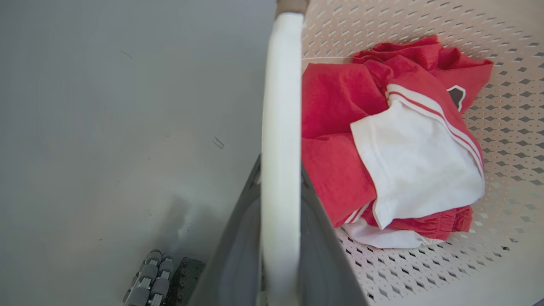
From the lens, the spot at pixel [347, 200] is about 6 in away.
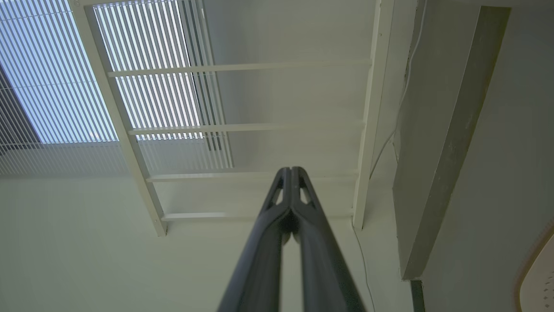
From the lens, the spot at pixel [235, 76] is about 37 in away.
